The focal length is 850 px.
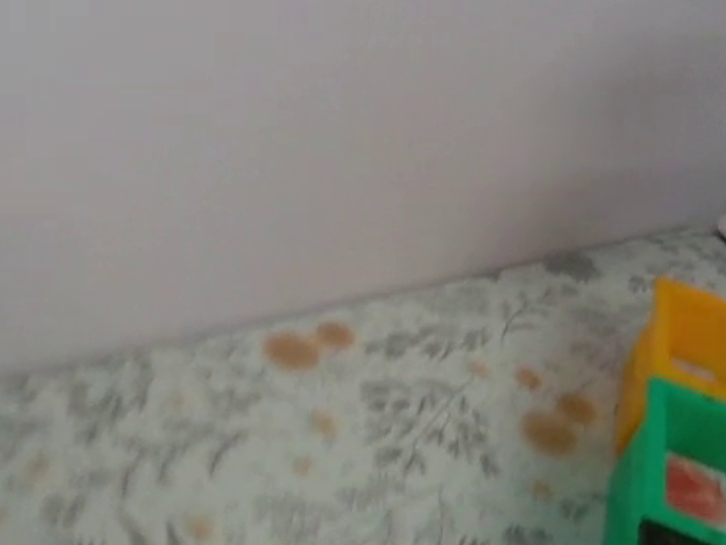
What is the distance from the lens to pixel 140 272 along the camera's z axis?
0.513 meters

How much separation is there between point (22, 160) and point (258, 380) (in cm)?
21.2

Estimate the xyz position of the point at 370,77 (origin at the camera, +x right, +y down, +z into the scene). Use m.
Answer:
(0.003, -0.117, 0.524)

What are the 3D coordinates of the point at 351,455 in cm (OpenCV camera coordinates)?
(-0.9, 11.2, 52.0)

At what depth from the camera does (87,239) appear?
18.69 inches

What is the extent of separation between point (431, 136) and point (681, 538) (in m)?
0.295

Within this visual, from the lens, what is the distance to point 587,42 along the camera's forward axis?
0.619m

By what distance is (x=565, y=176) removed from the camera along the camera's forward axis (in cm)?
70.8

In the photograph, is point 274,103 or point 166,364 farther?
point 166,364

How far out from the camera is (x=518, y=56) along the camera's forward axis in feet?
1.924

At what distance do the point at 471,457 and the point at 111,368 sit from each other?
236mm

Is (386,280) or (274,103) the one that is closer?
(274,103)

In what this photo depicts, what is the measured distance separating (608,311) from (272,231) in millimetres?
316

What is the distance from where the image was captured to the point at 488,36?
559 mm

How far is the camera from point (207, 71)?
45.3 centimetres

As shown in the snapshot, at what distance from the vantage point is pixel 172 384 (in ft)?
1.741

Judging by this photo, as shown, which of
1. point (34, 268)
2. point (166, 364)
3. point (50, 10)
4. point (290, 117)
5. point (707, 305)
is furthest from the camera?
point (707, 305)

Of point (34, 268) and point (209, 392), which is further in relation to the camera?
point (209, 392)

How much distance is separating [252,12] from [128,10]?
69 millimetres

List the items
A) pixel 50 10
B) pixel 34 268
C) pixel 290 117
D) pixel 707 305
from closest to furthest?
pixel 50 10, pixel 34 268, pixel 290 117, pixel 707 305

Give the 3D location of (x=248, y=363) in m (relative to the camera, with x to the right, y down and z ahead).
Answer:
(-0.078, 0.061, 0.565)

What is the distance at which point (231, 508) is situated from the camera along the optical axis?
1.525 feet

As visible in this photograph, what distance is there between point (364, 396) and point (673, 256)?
400mm
